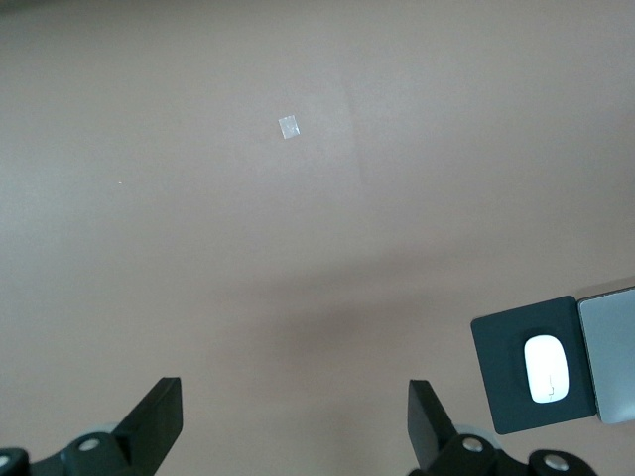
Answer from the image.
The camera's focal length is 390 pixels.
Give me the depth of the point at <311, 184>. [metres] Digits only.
0.584

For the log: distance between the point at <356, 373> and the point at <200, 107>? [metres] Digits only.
0.483

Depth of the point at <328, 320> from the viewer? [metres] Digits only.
0.616

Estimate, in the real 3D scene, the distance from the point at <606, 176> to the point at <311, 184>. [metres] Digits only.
0.433

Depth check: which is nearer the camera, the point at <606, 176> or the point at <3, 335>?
point at <606, 176>

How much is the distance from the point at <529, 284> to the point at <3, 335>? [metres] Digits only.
0.873

